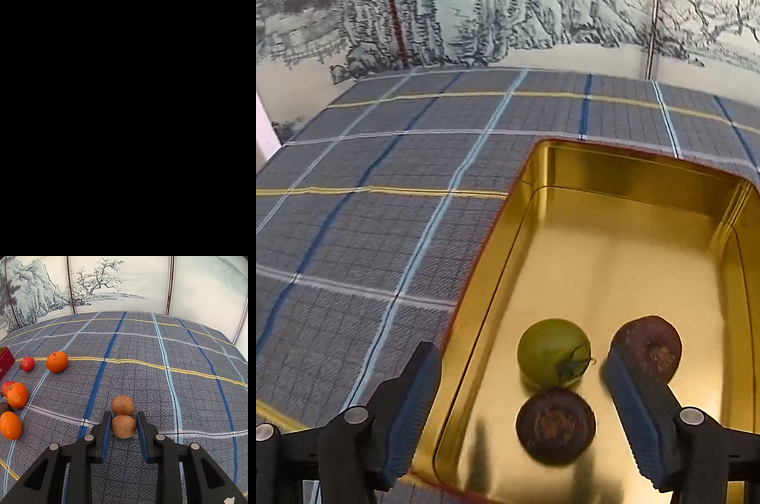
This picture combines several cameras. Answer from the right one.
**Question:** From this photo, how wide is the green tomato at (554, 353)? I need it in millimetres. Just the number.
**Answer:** 36

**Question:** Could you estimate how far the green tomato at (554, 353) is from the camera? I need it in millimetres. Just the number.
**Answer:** 156

